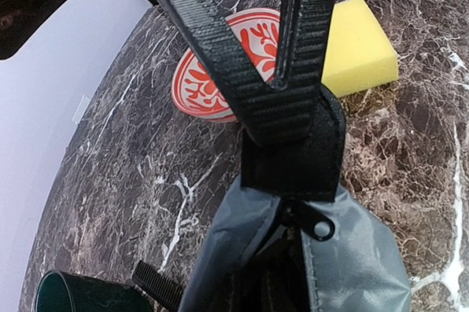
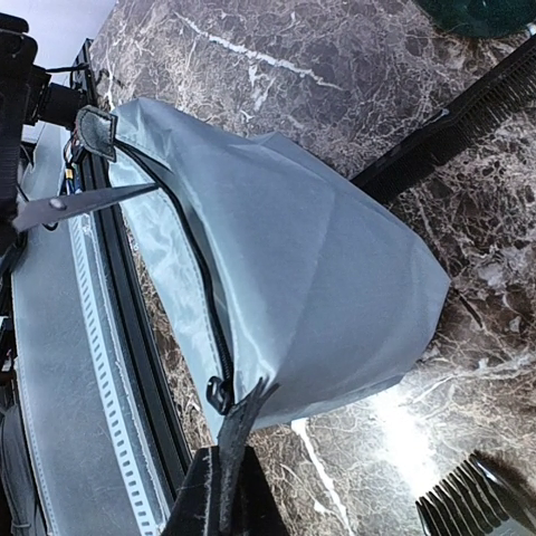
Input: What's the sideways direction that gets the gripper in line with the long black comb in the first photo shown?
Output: Left.
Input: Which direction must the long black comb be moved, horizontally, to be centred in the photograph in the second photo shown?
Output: Left.
